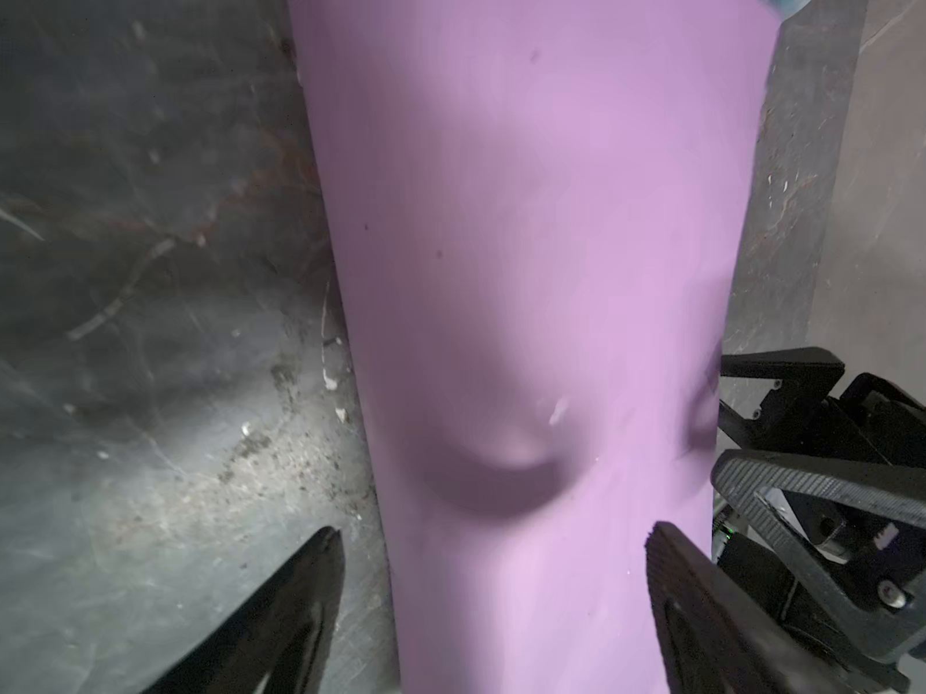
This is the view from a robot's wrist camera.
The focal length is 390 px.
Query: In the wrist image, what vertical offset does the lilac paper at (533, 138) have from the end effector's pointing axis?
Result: up 8.5 cm
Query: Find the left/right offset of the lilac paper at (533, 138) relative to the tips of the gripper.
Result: right 0.8 cm
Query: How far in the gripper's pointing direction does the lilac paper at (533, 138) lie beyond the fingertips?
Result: about 2.0 cm
